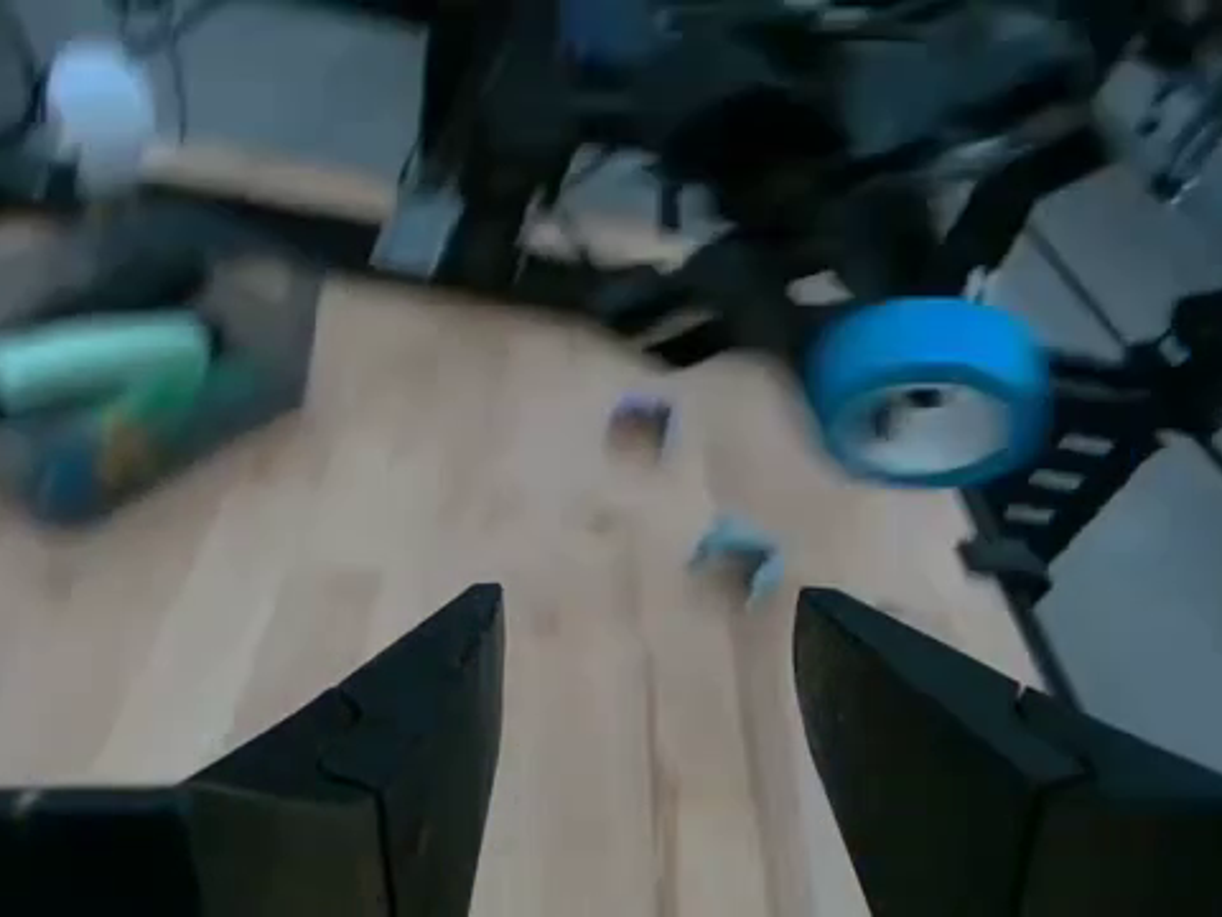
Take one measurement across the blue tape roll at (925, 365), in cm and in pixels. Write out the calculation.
Actual size: about 5.6 cm
Opposite edges: (927, 299), (927, 485)
Apparent size = 485 - 299 = 186 px
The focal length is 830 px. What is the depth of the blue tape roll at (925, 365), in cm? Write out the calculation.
Distance = focal length * actual size / apparent size = 830 * 5.6 / 186 = 25.0 cm
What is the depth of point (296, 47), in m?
3.295
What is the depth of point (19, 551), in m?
0.397
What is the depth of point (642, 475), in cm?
52.9
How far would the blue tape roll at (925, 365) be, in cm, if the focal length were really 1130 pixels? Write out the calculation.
Distance = focal length * actual size / apparent size = 1130 * 5.6 / 186 = 34.0 cm
